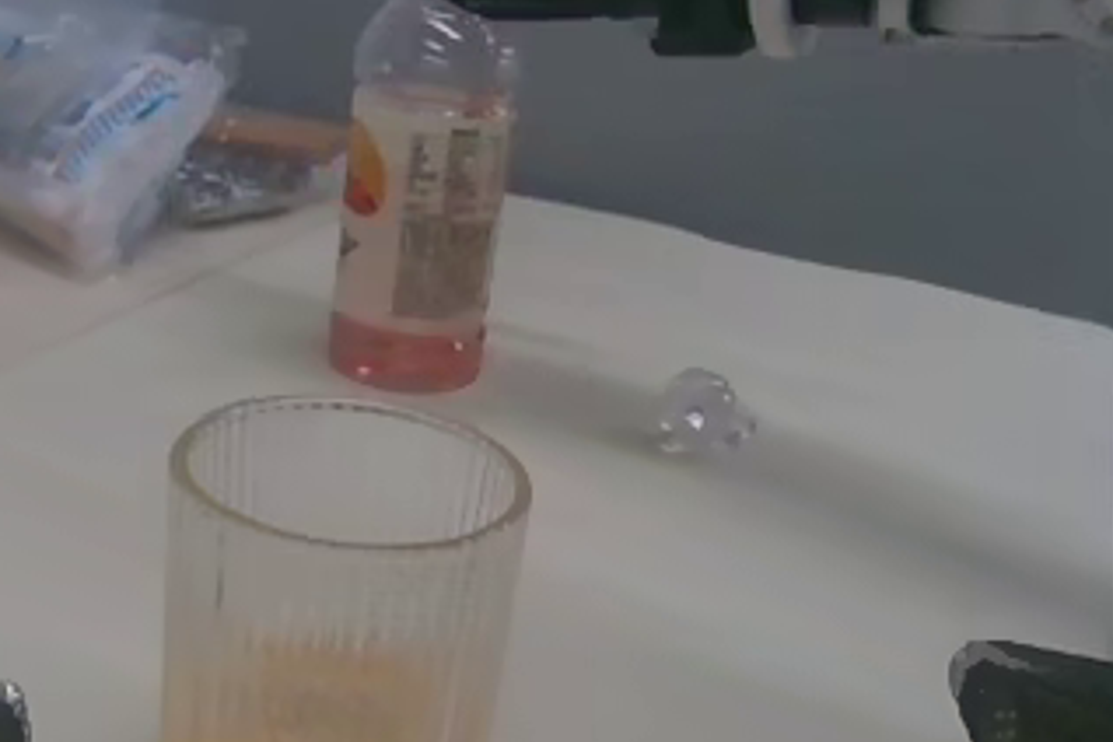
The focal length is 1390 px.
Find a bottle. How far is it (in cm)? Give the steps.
Position in the image: (432, 110)
Endpoints: (355, 101), (512, 115)
Apparent span = √((512 - 355)² + (115 - 101)²) = 158 px
Actual span ≈ 5.7 cm
Depth = focal length · actual span / apparent span = 1390 · 5.7 / 158 = 50.1 cm
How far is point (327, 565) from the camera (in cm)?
23.4
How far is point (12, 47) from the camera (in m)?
0.657
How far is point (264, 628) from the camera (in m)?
0.242
